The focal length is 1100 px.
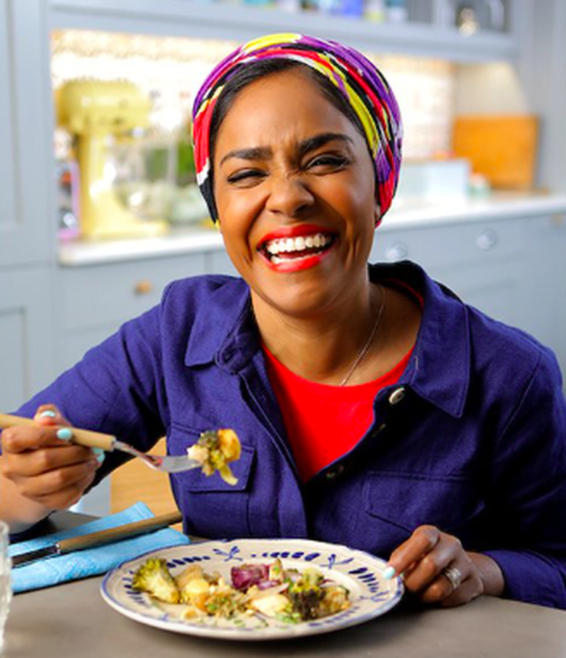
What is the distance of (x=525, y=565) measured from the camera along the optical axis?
1327 millimetres

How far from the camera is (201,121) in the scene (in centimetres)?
146

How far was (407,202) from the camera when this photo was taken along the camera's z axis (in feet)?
16.3

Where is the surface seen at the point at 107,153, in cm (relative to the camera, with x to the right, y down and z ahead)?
(-59, -58, 366)

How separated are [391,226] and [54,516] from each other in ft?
9.44

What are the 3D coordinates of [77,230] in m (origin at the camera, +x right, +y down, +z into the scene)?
(-0.67, -0.32, 3.59)

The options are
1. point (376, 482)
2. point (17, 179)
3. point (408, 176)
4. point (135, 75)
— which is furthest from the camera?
point (408, 176)

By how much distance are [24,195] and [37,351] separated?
0.45 m

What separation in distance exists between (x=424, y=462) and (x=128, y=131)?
261 cm

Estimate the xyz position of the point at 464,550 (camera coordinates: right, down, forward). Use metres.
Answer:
(0.20, 0.25, 1.24)

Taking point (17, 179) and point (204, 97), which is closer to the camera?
point (204, 97)

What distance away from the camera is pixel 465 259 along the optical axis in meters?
4.63

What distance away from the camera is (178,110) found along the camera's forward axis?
433 cm

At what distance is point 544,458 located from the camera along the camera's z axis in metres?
1.38

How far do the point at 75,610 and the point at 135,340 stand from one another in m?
0.53

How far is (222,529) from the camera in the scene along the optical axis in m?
1.43

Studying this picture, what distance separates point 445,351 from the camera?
4.62ft

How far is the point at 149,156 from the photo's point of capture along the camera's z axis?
12.7 feet

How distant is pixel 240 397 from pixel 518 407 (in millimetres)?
356

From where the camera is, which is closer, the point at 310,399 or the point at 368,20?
the point at 310,399

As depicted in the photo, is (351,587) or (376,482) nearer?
(351,587)

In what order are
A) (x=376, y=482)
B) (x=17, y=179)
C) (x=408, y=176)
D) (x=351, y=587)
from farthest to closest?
(x=408, y=176)
(x=17, y=179)
(x=376, y=482)
(x=351, y=587)

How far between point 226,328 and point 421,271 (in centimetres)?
29
